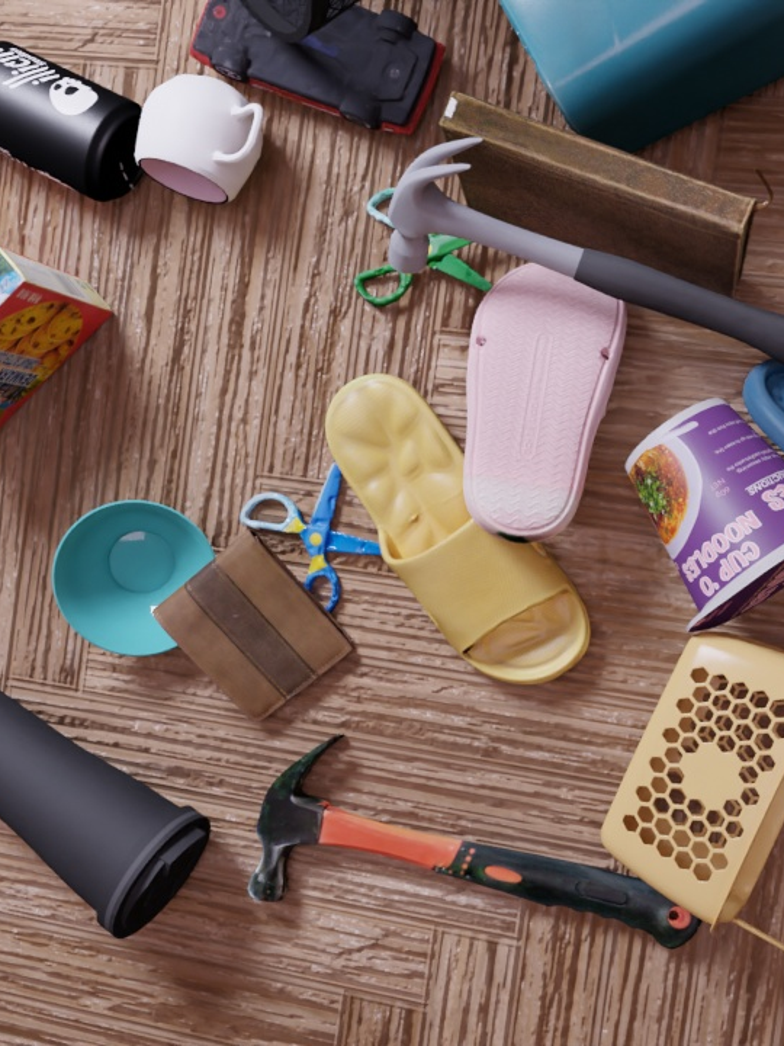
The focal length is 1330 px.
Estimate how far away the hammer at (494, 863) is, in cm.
97.3
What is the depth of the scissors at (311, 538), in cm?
101.1
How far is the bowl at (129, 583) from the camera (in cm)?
101.1
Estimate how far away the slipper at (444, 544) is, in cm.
95.6
